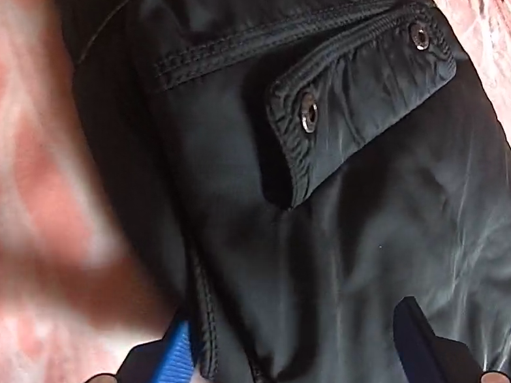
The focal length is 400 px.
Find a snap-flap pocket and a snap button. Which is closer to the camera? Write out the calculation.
Snap-flap pocket: at (377, 70), depth ~ 14.5 cm
Snap button: at (308, 105), depth ~ 11.9 cm
Comparison: 11.9 < 14.5
Answer: snap button
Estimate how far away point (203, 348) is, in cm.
10.7
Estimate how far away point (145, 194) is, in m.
0.103
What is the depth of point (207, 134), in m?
0.102
